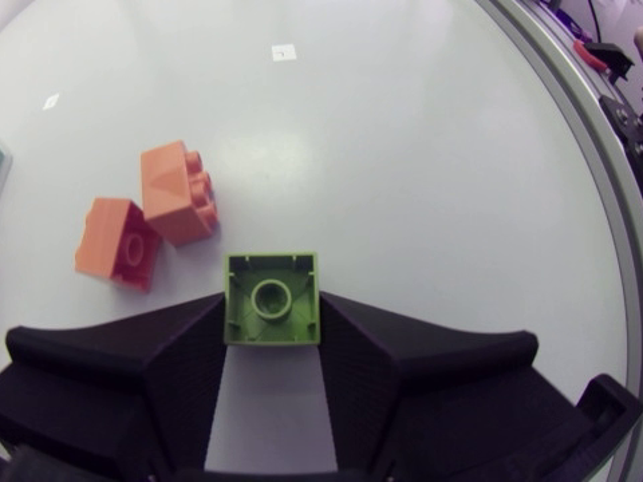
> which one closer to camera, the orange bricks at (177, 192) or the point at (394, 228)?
the orange bricks at (177, 192)
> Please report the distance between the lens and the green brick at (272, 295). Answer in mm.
105 mm
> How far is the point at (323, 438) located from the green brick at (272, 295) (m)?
0.062 m
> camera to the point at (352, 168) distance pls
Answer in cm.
14.2 cm
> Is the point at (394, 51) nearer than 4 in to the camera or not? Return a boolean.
false
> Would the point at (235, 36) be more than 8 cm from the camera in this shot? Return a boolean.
true
